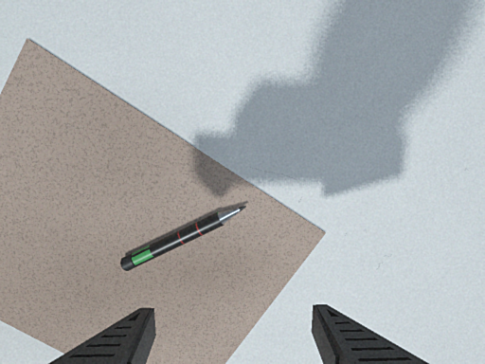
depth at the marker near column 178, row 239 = 22.0 cm
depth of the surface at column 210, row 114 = 21.4 cm
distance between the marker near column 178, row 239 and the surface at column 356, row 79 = 17.6 cm
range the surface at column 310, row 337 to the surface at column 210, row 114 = 20.8 cm
